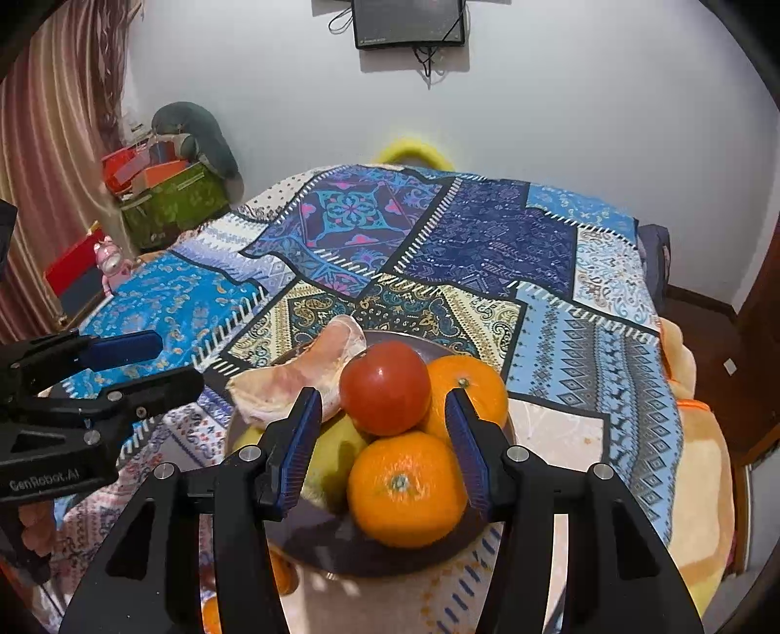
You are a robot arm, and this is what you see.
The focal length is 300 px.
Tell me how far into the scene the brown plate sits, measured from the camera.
approximately 0.137 m

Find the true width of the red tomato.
approximately 0.047 m

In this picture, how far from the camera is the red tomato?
approximately 0.140 m

